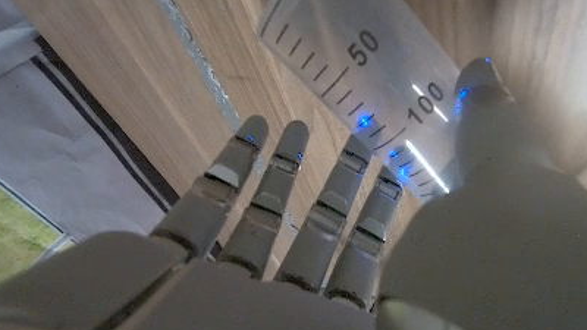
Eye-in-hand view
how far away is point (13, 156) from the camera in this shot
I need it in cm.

41.4

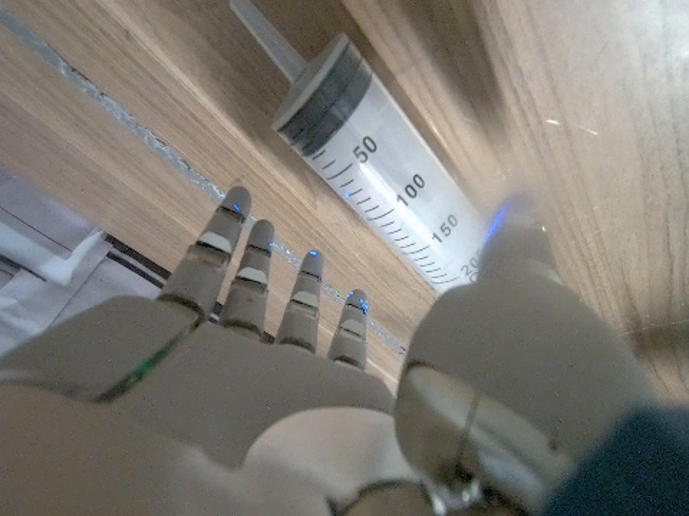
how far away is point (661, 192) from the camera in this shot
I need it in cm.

16.0

